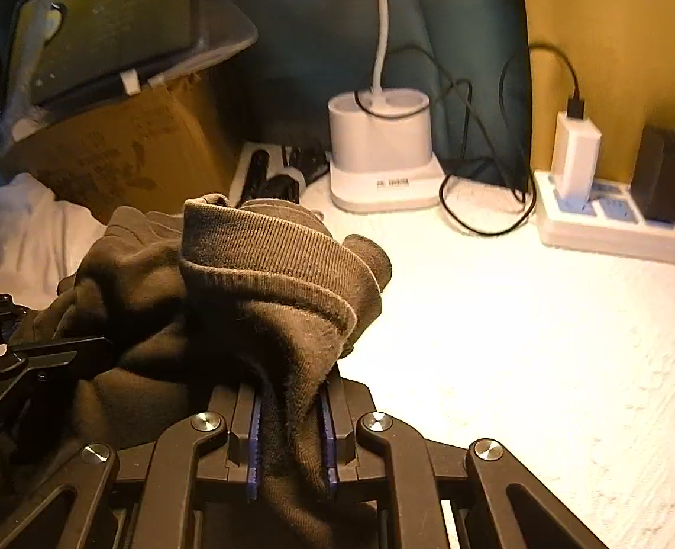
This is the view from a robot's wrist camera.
* **farther target (pixel column 390, row 52, pixel column 443, row 131):** pixel column 443, row 131
* **depth of pixel column 31, row 182:** 26.0 cm
* **pixel column 24, row 54 distance from pixel column 31, row 182:** 13.4 cm
* **pixel column 24, row 54 depth:** 20.4 cm
* **pixel column 590, row 295 → pixel column 390, row 52 length:** 24.4 cm
* **3D distance between pixel column 443, row 131 and pixel column 101, row 82:** 30.8 cm
* **pixel column 590, row 295 distance from viewpoint:** 20.8 cm
